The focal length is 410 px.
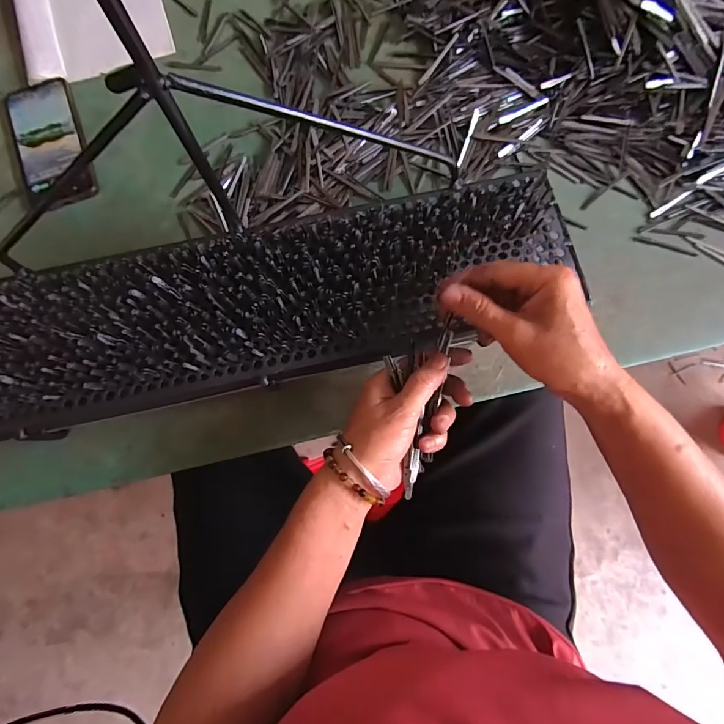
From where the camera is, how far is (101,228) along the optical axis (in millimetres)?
459

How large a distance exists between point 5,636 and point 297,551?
44.63 inches

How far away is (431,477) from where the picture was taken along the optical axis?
0.46 metres

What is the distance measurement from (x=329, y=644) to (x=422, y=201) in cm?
37.5

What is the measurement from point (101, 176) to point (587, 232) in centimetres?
54.7

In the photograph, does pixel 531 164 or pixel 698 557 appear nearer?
pixel 698 557

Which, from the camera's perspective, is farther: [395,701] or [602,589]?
[602,589]

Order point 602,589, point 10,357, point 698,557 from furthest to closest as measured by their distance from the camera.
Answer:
point 602,589, point 10,357, point 698,557

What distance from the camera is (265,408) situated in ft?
1.31

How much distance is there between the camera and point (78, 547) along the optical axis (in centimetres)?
99.8

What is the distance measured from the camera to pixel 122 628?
0.94 metres

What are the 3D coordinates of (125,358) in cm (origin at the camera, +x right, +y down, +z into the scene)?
(-19.9, -0.4, 33.7)

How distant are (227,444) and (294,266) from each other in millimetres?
185

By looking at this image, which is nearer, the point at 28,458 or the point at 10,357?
the point at 10,357

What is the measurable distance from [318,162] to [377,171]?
0.220 feet

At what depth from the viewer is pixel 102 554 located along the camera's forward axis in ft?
3.14

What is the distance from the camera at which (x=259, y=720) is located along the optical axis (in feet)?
0.91

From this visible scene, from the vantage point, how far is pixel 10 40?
0.49m

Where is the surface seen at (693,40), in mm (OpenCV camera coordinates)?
(353, -343, 421)

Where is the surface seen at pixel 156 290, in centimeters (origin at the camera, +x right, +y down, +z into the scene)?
(-17.7, -6.3, 34.4)

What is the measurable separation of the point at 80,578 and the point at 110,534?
5.79 inches

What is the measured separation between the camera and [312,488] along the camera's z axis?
30.2 centimetres

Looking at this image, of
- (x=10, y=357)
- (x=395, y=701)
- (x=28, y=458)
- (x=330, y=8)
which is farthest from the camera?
(x=330, y=8)
